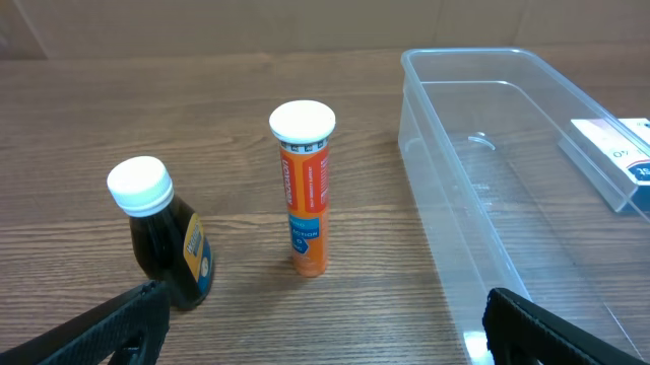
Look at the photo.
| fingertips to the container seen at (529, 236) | 25.6 centimetres |
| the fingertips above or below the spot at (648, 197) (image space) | below |
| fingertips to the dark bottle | 13.6 centimetres |
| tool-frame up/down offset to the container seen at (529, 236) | 9.3 centimetres down |
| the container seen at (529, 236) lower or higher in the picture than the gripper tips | higher |
